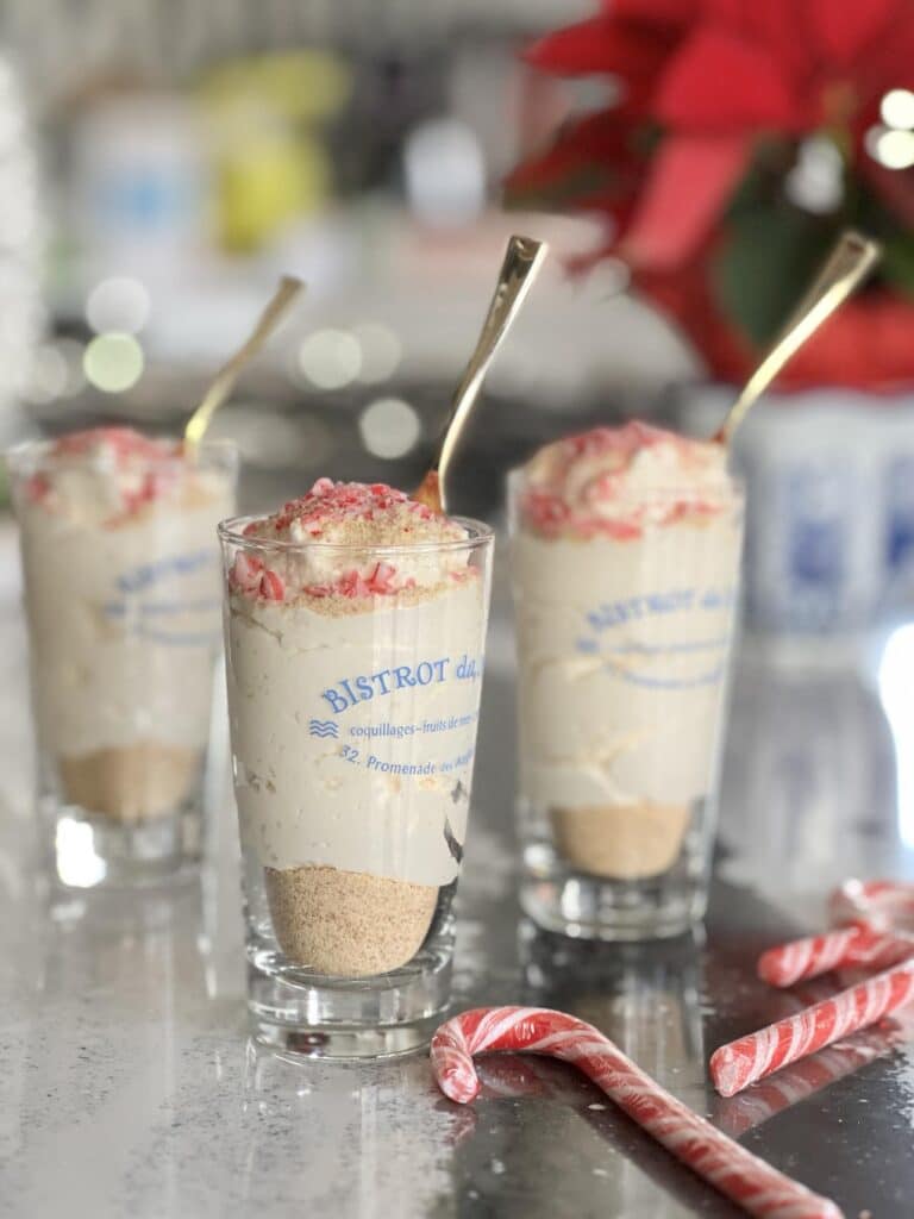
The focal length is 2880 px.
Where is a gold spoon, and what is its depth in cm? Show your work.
Location: (481, 356)
Opposite edges: (423, 502), (530, 239)
Size in pixels = sqrt((530 - 423)^2 + (502 - 239)^2) = 284 px
Actual size: about 5.5 cm
Depth = focal length * actual size / size in pixels = 2880 * 5.5 / 284 = 55.8 cm
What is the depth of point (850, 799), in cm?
70.9
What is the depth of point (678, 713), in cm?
60.1
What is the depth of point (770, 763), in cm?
74.0
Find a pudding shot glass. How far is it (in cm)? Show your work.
Location: (351, 761)
Opposite edges: (346, 1054), (356, 483)
Size in pixels = sqrt((356 - 346)^2 + (1054 - 483)^2) = 571 px
Actual size: about 10.5 cm
Depth = focal length * actual size / size in pixels = 2880 * 10.5 / 571 = 53.0 cm
